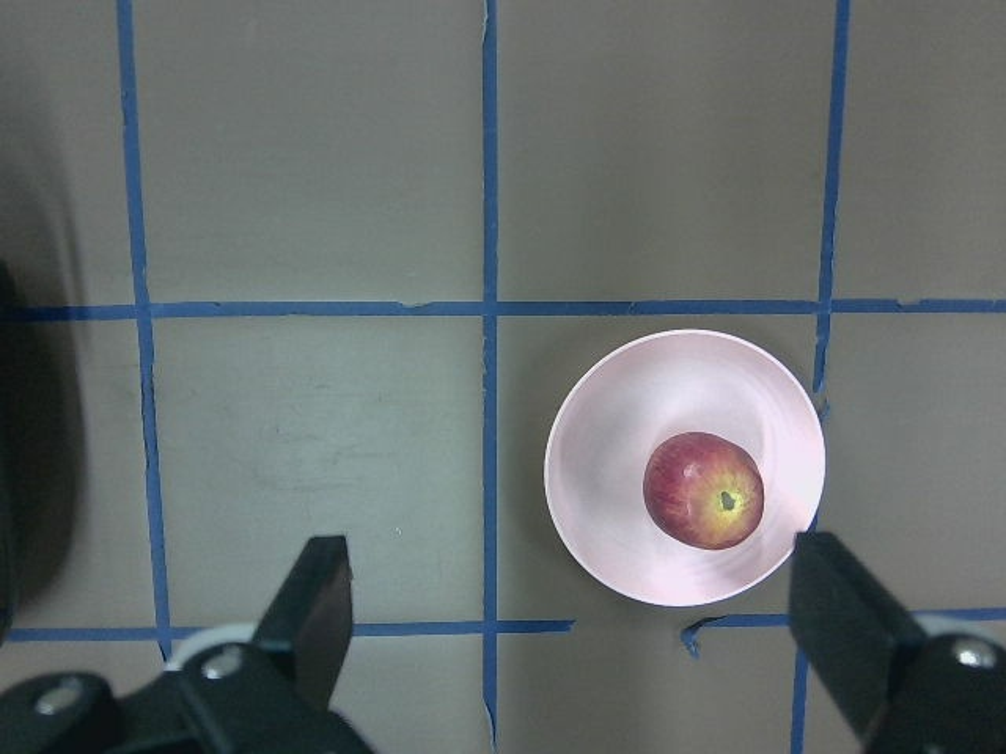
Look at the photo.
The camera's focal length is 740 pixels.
Fingers open to 10 centimetres. Is the apple too wide for them?
[a] No [b] Yes
a

From the plate near column 621, row 473, in which camera directions and by how much does the apple near column 706, row 492 lie? Left/right, up/down, forward/back please.
[a] left 4.4 centimetres; down 0.3 centimetres; back 6.4 centimetres [b] right 4.4 centimetres; down 0.3 centimetres; back 6.4 centimetres
b

